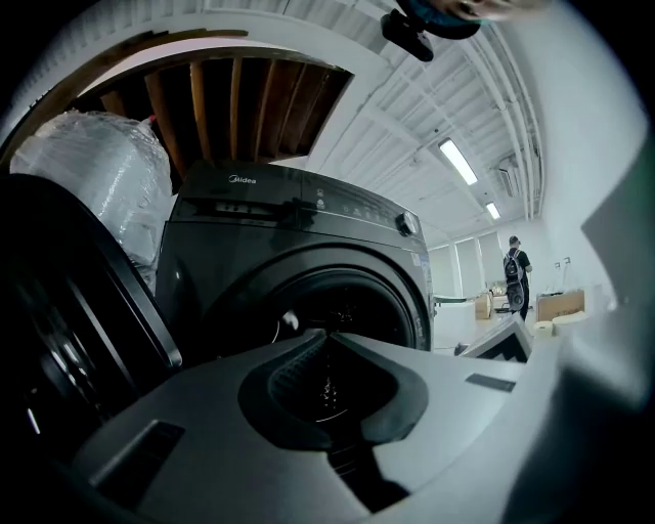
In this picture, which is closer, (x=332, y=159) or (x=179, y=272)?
(x=179, y=272)

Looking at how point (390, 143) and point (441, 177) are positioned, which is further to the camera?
point (441, 177)

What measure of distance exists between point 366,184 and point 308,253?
117.32 inches

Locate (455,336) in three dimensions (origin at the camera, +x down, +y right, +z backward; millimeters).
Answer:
(1332, 2285, -2033)

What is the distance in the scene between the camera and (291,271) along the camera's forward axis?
22.1 cm

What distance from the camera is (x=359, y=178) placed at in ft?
8.40

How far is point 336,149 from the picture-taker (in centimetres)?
173.4

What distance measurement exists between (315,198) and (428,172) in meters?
3.01

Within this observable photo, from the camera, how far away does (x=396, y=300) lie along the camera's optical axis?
30.8cm

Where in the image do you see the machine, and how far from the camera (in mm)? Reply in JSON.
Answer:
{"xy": [298, 256], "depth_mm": 229}

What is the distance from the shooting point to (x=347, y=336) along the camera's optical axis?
100 mm

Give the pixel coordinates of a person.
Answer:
(516, 270)

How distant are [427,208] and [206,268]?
429.4 cm

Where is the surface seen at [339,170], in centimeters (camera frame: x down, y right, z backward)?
(-149.4, 26.2, -238.4)

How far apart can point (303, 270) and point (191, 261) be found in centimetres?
15.5

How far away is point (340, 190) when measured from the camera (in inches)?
11.40

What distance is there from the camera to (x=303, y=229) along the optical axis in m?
0.24

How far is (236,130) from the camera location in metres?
1.10

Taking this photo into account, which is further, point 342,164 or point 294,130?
point 342,164
